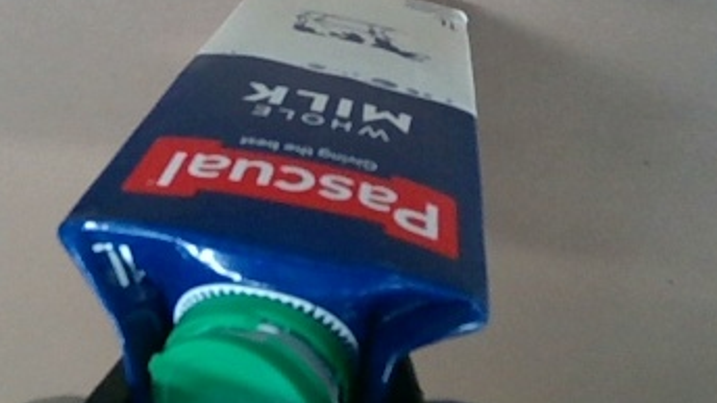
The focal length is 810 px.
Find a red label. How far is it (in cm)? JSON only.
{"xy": [182, 166], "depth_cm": 14.2}
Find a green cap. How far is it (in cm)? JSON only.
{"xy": [253, 370], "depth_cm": 11.4}
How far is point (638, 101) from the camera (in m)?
0.332
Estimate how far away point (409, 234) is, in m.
0.130
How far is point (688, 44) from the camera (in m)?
0.324
